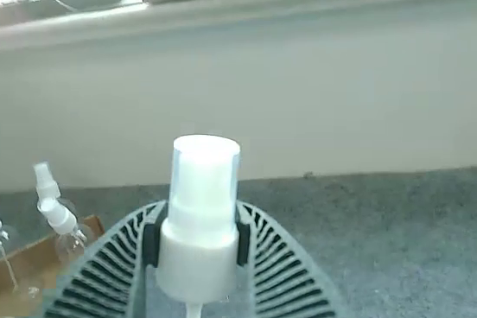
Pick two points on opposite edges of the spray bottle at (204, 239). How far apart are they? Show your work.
Actual size ≈ 2.3 cm
Endpoints: (161, 235), (237, 243)
Size in the image = √((237 - 161)² + (243 - 235)²) = 76 px
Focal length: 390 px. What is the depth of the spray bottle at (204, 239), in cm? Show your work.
Depth = focal length × actual size / size in the image = 390 × 2.3 / 76 = 11.8 cm
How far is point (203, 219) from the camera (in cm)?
11.2
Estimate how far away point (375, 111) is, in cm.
49.3
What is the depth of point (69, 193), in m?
0.634
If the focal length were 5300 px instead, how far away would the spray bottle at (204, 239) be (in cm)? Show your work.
Depth = focal length × actual size / size in the image = 5300 × 2.3 / 76 = 160.4 cm
